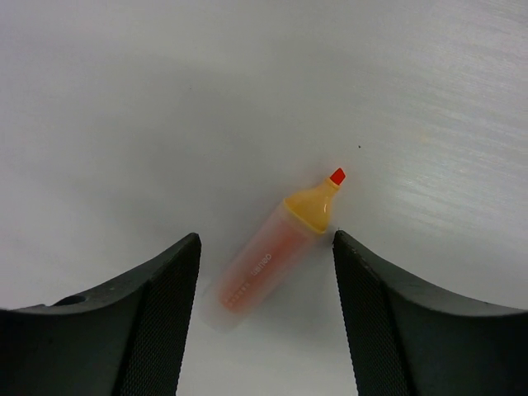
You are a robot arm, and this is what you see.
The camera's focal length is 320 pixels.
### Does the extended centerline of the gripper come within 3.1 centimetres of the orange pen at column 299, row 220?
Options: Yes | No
Yes

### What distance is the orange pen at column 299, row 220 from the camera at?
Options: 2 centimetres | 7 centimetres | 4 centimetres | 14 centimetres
14 centimetres

